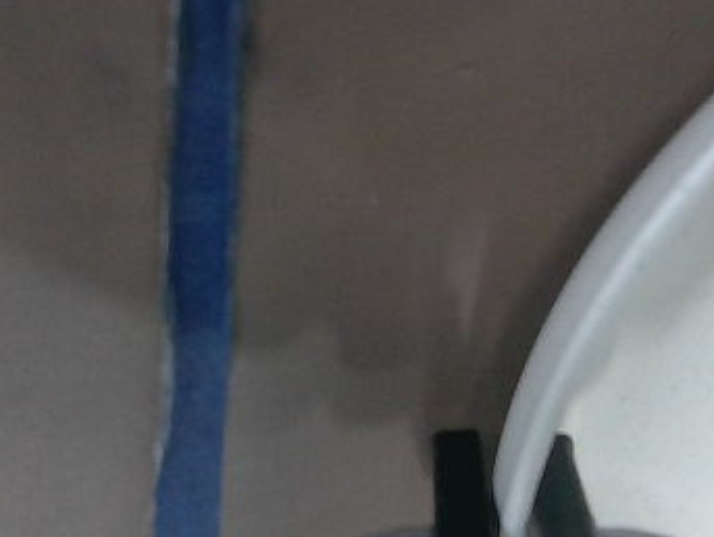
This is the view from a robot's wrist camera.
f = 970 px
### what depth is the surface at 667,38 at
Looks like 132mm.

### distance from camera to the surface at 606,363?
Estimated at 146mm.

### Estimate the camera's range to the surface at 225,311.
About 138mm from the camera.

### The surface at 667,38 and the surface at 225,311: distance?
72mm or so.

